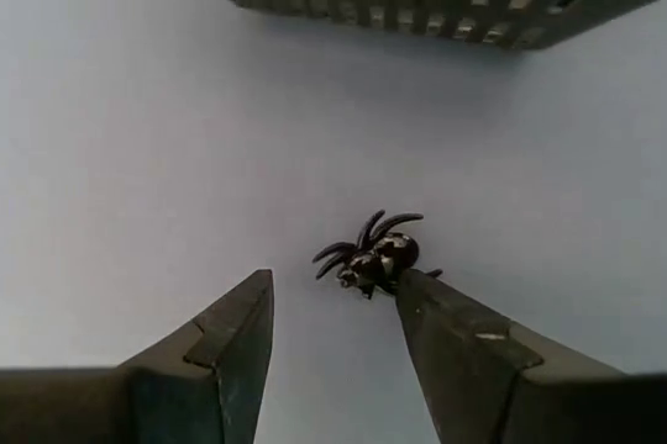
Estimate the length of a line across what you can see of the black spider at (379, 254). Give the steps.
Real size ~ 2.6 cm
Edge pixels: (325, 248), (416, 259)
Size in pixels = sqrt((416 - 325)**2 + (259 - 248)**2) = 92 px
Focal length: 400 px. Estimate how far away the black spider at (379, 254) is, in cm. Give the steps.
Depth = focal length * real size / size in pixels = 400 * 2.6 / 92 = 11.3 cm
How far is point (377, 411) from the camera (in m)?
0.11
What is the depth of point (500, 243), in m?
0.11
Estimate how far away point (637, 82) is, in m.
0.10
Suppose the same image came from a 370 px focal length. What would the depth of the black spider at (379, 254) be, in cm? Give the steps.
Depth = focal length * real size / size in pixels = 370 * 2.6 / 92 = 10.5 cm
